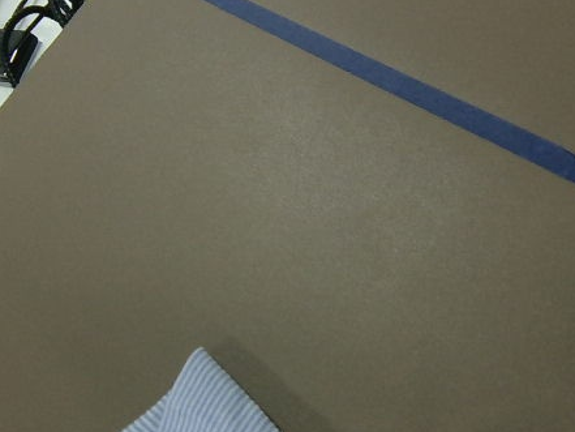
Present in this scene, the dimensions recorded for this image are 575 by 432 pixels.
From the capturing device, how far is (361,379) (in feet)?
0.68

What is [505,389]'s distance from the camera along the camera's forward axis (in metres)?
0.19

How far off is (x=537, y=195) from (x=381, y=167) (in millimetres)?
59

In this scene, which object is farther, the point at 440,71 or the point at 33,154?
the point at 33,154

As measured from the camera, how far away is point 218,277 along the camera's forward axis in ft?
0.80

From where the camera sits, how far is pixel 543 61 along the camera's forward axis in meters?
0.23

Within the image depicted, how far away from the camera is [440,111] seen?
9.24 inches

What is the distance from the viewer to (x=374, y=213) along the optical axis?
23.0 cm

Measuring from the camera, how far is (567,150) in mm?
210

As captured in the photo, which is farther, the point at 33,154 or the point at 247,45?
the point at 33,154

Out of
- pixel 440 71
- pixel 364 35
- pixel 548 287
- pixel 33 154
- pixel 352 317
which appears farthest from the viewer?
pixel 33 154

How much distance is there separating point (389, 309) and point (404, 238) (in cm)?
2.7

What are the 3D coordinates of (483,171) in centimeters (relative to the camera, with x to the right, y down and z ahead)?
(7.2, -1.6, 22.0)

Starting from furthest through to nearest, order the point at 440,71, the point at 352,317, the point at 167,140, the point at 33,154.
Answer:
the point at 33,154 > the point at 167,140 > the point at 440,71 > the point at 352,317

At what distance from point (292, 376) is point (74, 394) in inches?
3.74

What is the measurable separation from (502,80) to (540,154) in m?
0.04

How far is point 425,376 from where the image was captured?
0.20 meters

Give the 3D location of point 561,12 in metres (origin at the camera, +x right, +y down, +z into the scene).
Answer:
(0.107, -0.080, 0.231)

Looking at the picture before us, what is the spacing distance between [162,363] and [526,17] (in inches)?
7.84

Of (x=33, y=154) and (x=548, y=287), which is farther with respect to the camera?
(x=33, y=154)

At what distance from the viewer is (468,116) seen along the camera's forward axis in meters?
0.23

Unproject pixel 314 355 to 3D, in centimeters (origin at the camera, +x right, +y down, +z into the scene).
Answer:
(1.0, 5.0, 21.8)

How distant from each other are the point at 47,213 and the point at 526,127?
8.59 inches
